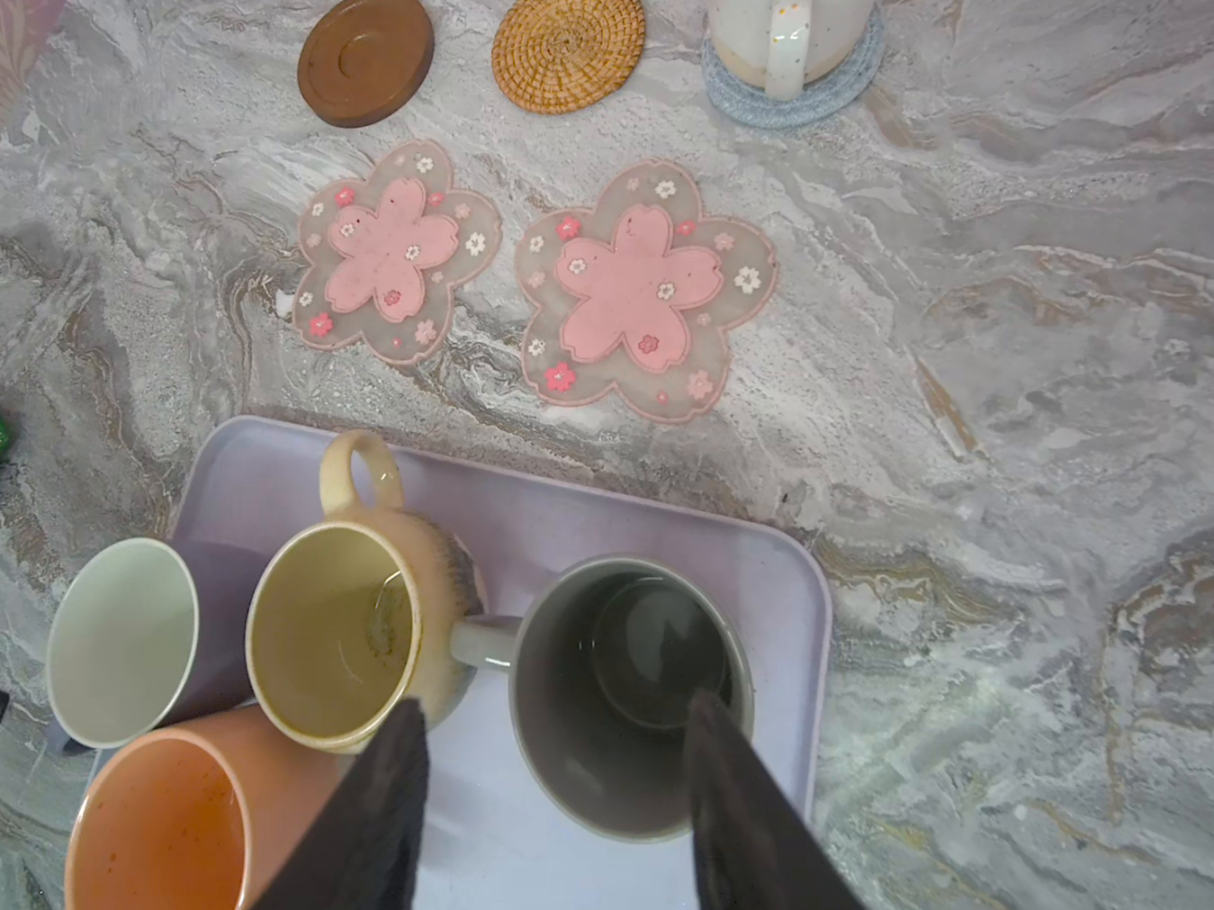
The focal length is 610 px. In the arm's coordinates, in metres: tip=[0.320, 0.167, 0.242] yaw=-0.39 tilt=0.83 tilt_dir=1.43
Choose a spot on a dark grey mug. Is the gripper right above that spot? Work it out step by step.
Dark grey mug: at (617, 644)
Going straight down, the gripper lands at: (662, 647)
Gap right in the picture ≈ -0.022 m
Gap up in the picture ≈ 0.001 m
Picture right, in the arm's axes = (cos(yaw), sin(yaw)) = (cos(-0.39), sin(-0.39)) = (0.925, -0.380)
Picture up, in the arm's axes = (-sin(yaw), cos(yaw)) = (0.380, 0.925)
Move = gap right * picture right + gap up * picture up = -0.022 * (0.925, -0.380) + 0.001 * (0.380, 0.925) = (-0.020, 0.009) m
Target = tip + move = (0.320, 0.167) + (-0.020, 0.009) = (0.300, 0.176) m
Length of the move = sqrt((-0.020)^2 + 0.009^2) = 0.022 m
Lined up (within 0.02 m)? 0.022 >= 0.02, so no
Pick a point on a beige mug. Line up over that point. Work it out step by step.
Beige mug: at (328, 635)
Going straight down, the gripper lands at: (662, 647)
Gap right in the picture ≈ -0.159 m
Gap up in the picture ≈ 0.006 m
Picture right, in the arm's axes = (cos(yaw), sin(yaw)) = (cos(-0.39), sin(-0.39)) = (0.925, -0.380)
Picture up, in the arm's axes = (-sin(yaw), cos(yaw)) = (0.380, 0.925)
Move = gap right * picture right + gap up * picture up = -0.159 * (0.925, -0.380) + 0.006 * (0.380, 0.925) = (-0.145, 0.066) m
Target = tip + move = (0.320, 0.167) + (-0.145, 0.066) = (0.175, 0.233) m
Length of the move = sqrt((-0.145)^2 + 0.066^2) = 0.159 m
Already lined up (within 0.02 m)? 0.159 >= 0.02, so no
